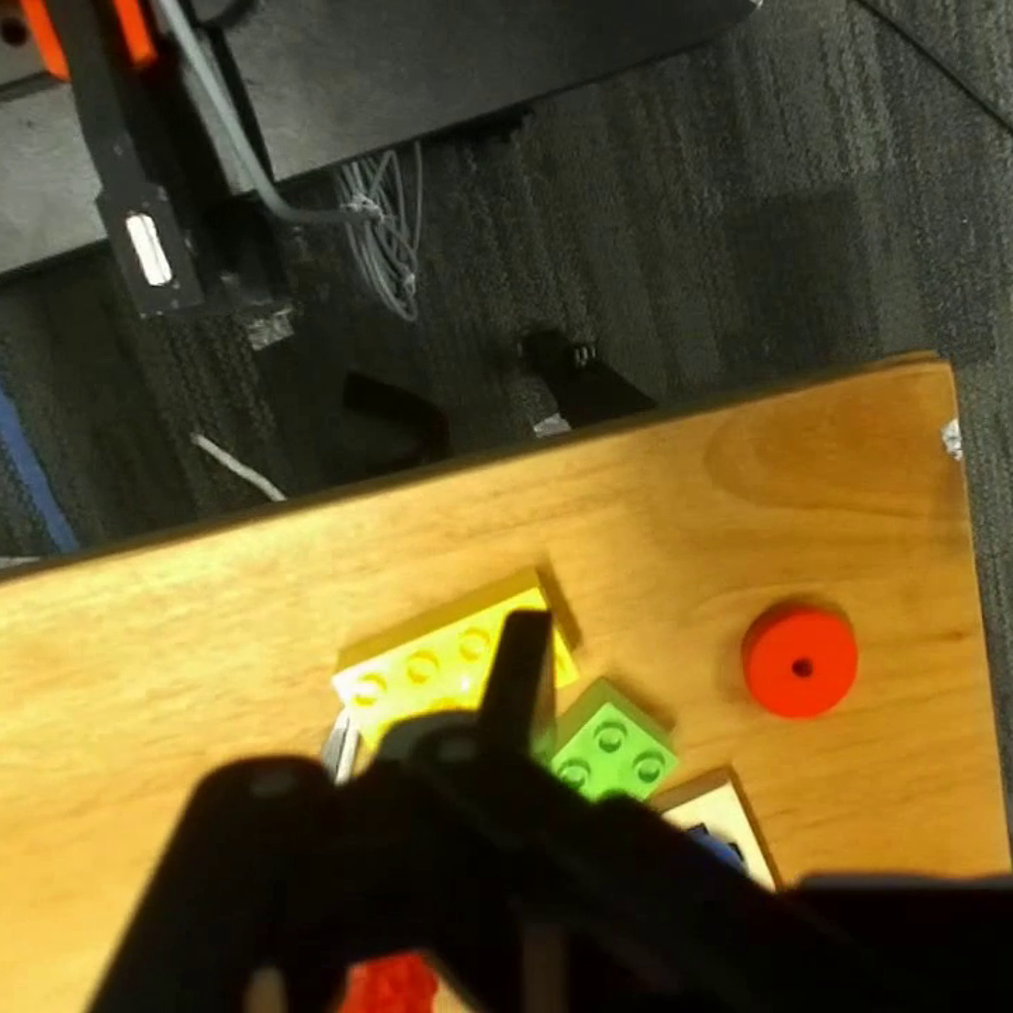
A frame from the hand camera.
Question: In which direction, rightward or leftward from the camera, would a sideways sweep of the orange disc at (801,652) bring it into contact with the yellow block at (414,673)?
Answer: leftward

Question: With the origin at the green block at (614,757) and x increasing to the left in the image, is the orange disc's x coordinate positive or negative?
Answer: negative

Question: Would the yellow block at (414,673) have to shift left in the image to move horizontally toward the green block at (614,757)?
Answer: no

